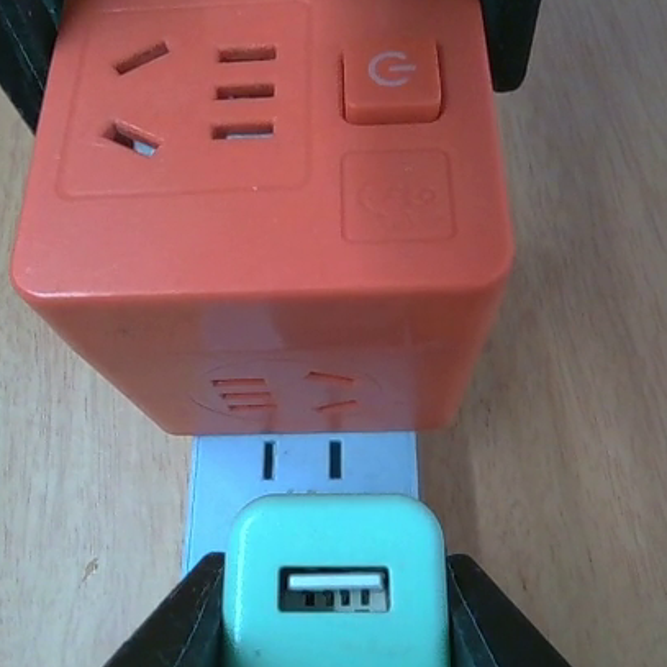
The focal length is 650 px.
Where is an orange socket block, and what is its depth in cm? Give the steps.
Position in the image: (264, 225)
Endpoints: (25, 203), (507, 203)
Size in pixels = 507 - 25 = 482 px
True size ~ 5.7 cm
Depth = focal length * true size / size in pixels = 650 * 5.7 / 482 = 7.7 cm
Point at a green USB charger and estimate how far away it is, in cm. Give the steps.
Position in the image: (338, 656)
Endpoints: (225, 626), (448, 626)
Size in pixels = 448 - 225 = 223 px
True size ~ 2.4 cm
Depth = focal length * true size / size in pixels = 650 * 2.4 / 223 = 7.0 cm
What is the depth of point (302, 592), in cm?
7.2
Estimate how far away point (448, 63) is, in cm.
8.2
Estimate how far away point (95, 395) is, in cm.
16.2
